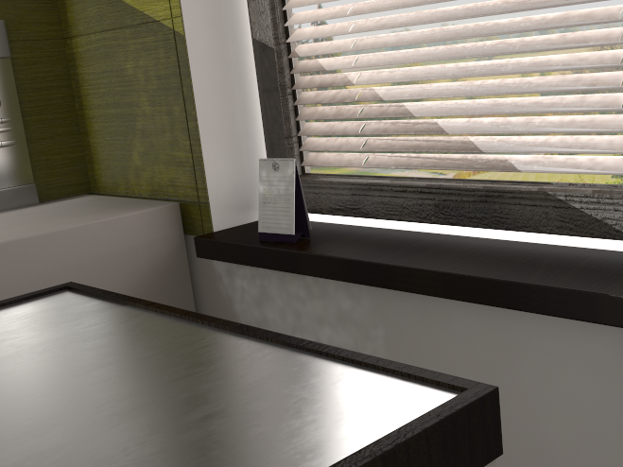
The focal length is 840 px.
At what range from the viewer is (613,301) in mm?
1148

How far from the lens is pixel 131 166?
2160 millimetres

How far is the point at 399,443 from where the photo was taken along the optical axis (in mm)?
526

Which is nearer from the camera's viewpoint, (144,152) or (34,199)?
(144,152)

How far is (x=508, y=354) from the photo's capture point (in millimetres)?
1380

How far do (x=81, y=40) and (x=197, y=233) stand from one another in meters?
0.62

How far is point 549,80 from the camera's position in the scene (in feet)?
4.72

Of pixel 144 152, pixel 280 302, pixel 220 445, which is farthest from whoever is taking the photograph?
pixel 144 152

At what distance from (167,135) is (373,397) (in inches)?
58.5

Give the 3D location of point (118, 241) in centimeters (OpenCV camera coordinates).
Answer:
(-43, 2, 190)

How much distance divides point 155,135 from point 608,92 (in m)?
9.23

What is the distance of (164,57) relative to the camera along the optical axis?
1.94 metres

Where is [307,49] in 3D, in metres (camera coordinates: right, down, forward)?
(-0.01, -0.41, 1.88)

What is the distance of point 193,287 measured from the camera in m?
2.08

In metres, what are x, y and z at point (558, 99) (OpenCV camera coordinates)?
(0.43, -0.23, 1.44)

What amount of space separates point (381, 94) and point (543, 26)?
0.42 meters

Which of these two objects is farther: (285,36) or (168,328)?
(285,36)

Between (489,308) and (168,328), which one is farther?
(489,308)

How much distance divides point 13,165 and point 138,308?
141cm

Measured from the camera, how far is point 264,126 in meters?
1.98

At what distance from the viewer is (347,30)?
1.76m

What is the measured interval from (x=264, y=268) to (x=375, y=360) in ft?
3.55

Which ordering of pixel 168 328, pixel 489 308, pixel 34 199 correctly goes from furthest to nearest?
pixel 34 199 → pixel 489 308 → pixel 168 328
